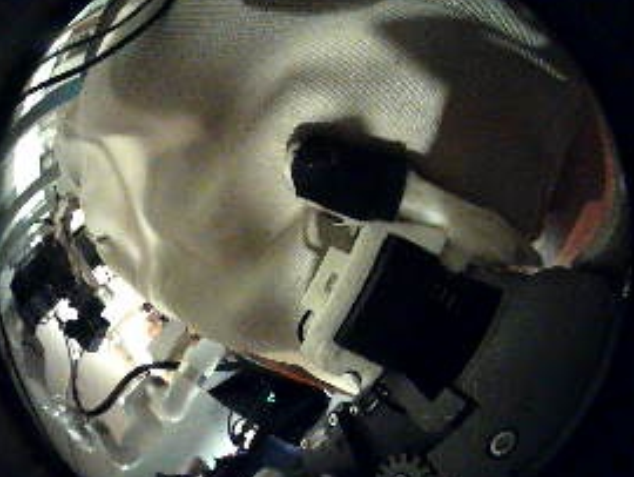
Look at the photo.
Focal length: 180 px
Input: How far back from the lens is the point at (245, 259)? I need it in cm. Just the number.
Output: 9.5
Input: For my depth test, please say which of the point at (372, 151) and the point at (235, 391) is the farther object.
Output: point at (235, 391)
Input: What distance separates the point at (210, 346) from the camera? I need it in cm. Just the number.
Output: 44.2
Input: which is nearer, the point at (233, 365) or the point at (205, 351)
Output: point at (205, 351)
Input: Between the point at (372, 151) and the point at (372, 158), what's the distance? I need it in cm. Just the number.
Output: 0.2
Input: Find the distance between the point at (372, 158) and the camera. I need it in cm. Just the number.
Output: 4.6
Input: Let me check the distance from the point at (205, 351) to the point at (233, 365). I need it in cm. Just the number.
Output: 13.5
